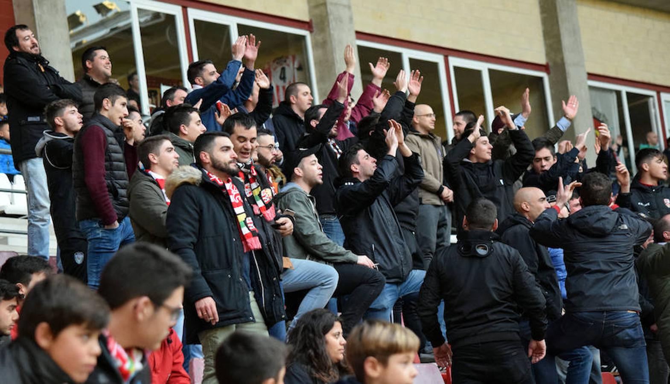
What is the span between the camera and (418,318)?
17.6 meters

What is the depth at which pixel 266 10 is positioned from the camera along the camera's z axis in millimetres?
27766

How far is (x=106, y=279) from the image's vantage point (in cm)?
705

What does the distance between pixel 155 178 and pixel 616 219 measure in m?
3.60

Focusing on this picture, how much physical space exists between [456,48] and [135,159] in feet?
56.9

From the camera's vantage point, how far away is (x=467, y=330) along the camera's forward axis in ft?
44.7

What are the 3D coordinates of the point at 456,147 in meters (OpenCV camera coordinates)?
(1.32, -0.48, 21.02)

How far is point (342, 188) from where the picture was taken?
16625 millimetres

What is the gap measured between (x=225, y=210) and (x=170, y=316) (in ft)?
17.8

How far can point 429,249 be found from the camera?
19375 millimetres

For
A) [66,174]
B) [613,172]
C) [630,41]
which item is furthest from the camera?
[630,41]

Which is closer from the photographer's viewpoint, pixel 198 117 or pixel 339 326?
pixel 339 326

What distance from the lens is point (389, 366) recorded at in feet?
29.8

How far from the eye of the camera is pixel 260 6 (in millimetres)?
27687

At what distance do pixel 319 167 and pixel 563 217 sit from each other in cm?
277

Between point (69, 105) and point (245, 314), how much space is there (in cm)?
407

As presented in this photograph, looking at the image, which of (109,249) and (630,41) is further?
(630,41)

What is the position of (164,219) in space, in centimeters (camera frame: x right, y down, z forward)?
(-116, 18, 1321)

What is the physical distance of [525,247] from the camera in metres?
16.0

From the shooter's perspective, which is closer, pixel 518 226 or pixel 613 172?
pixel 518 226

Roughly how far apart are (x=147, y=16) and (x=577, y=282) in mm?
11769

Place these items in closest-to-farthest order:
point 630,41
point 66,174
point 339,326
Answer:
point 339,326, point 66,174, point 630,41

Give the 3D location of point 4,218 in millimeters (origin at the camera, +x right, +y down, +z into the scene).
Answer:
(-3286, 265, 19281)
